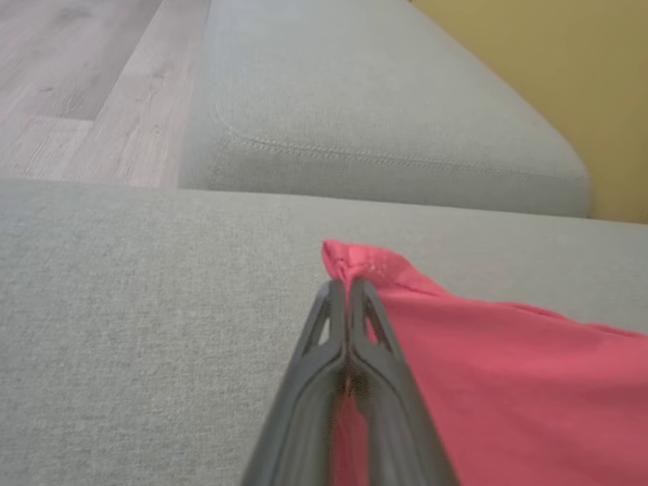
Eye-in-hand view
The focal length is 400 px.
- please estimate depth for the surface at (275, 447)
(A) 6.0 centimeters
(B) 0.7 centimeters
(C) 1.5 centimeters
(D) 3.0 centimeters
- A
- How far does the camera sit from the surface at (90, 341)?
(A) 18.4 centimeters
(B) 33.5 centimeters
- A
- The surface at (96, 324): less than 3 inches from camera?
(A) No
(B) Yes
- A
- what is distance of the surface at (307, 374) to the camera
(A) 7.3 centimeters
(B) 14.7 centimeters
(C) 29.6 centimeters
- A
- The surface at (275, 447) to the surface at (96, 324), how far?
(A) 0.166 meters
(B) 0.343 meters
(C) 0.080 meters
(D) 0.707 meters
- A
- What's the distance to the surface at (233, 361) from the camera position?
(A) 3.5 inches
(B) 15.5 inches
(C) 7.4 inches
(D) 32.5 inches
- C
